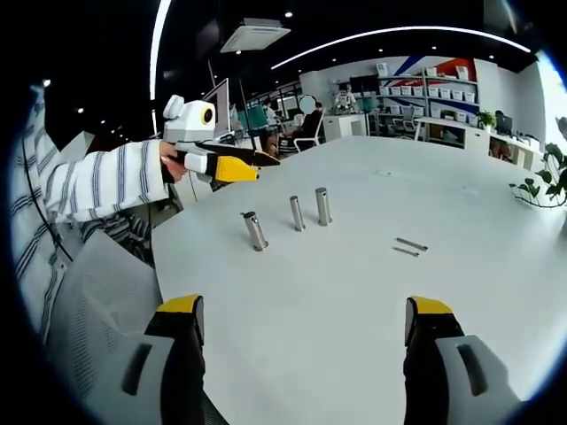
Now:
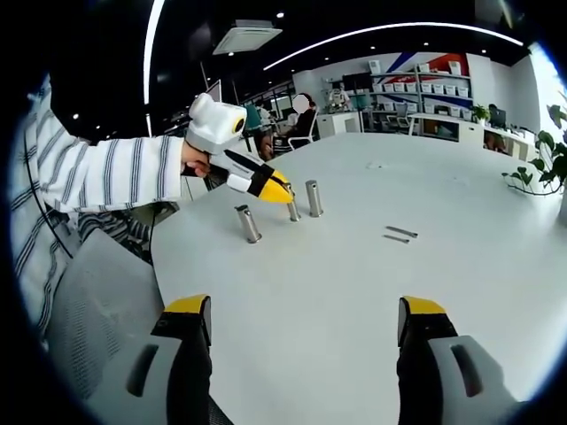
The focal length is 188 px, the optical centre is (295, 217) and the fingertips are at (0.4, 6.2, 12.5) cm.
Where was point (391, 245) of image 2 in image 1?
[400, 257]
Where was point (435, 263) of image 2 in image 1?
[443, 276]
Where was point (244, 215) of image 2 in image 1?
[250, 222]
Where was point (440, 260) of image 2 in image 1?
[448, 274]
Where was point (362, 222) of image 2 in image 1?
[372, 233]
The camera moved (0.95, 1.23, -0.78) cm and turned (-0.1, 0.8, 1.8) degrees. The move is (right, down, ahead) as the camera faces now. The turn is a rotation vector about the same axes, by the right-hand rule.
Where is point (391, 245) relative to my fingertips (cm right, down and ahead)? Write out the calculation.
Same point in image 1: (400, 257)
Lens distortion: too large to triangulate
Depth ~ 23.9 cm
Right of the camera ~ 13.5 cm
Down from the camera ~ 3.9 cm
From the fingertips = (right, down, depth) - fingertips = (13.5, 3.9, 23.9) - (0.4, 6.2, 12.5) = (13.1, -2.3, 11.4) cm
Would the fingertips close on that exact spot? no
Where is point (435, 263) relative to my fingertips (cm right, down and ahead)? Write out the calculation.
Same point in image 1: (443, 276)
Lens distortion: too large to triangulate
Depth ~ 18.8 cm
Right of the camera ~ 18.0 cm
Down from the camera ~ 5.9 cm
From the fingertips = (right, down, depth) - fingertips = (18.0, 5.9, 18.8) - (0.4, 6.2, 12.5) = (17.6, -0.3, 6.3) cm
Would the fingertips close on that exact spot? no
